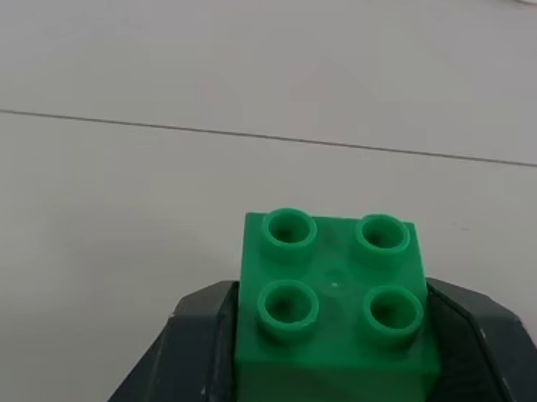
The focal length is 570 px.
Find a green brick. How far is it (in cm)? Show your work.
Pixel: (330, 335)
Endpoints: (239, 312), (422, 321)
Apparent size = √((422 - 239)² + (321 - 312)²) = 183 px
True size ≈ 2.8 cm
Distance from the camera = focal length · true size / apparent size = 570 · 2.8 / 183 = 8.7 cm
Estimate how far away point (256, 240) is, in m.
0.10
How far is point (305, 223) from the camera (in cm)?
9.7
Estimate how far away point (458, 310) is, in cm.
8.0
